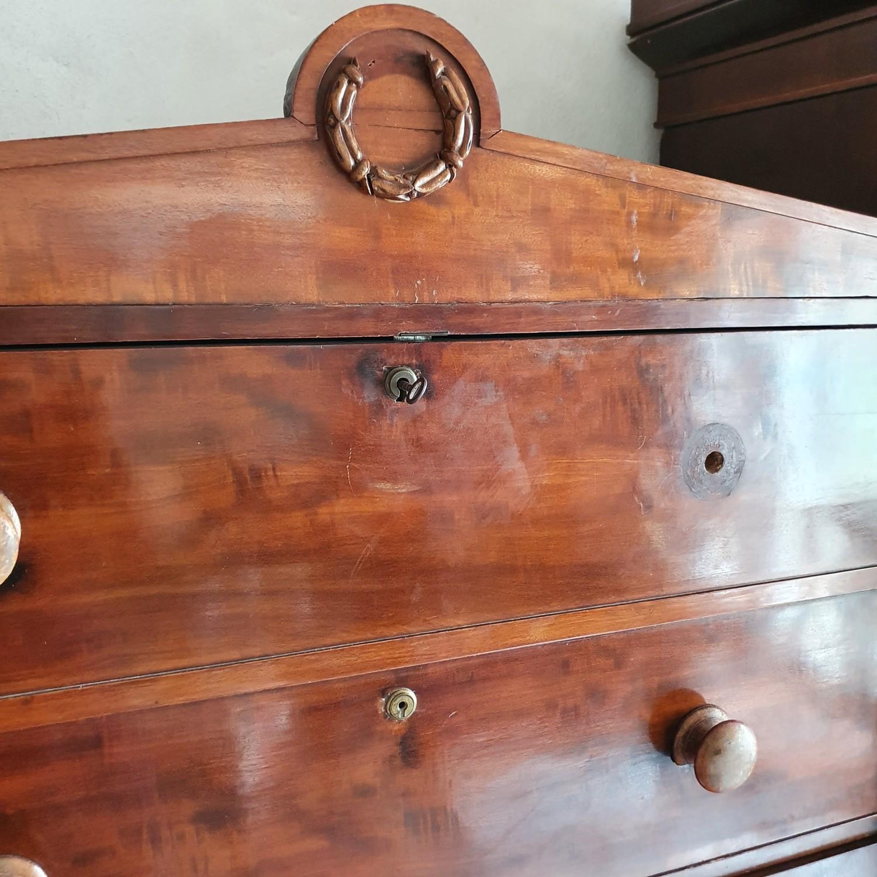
The width across the turned wood knob at <715, 748> works out to 5 cm.
In camera coordinates, the turned wood knob at <715, 748> has a depth of 91 cm.
